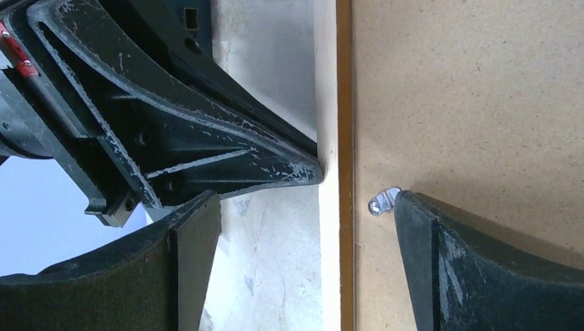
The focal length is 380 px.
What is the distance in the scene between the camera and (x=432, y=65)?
130 mm

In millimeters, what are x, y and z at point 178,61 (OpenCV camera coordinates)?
(-48, -44, 159)

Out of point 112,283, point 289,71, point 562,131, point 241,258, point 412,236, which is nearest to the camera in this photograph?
point 112,283

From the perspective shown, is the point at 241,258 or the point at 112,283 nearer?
the point at 112,283

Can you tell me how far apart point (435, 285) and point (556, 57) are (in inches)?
2.82

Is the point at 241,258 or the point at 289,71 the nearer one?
the point at 289,71

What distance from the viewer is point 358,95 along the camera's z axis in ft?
0.53

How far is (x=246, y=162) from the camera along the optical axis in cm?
17.3

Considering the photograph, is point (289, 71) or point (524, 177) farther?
point (289, 71)

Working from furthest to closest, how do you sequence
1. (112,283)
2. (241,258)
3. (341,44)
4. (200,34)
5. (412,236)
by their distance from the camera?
(241,258)
(200,34)
(341,44)
(412,236)
(112,283)

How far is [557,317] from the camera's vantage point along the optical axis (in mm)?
51

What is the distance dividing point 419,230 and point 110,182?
134 mm

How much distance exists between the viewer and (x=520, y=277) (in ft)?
0.20

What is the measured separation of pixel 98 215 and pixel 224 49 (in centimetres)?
15.4

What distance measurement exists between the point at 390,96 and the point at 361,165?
0.04 m

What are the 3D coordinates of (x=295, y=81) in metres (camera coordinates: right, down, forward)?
(0.002, -0.048, 0.213)

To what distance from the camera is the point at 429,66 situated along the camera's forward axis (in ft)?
0.43

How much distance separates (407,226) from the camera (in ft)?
0.43

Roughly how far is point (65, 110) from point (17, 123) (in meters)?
0.04

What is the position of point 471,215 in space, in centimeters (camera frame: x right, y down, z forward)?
(6.3, 1.7, 12.8)

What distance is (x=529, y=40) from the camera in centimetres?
10.3

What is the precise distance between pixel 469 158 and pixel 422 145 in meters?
0.02

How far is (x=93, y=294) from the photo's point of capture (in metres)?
0.07
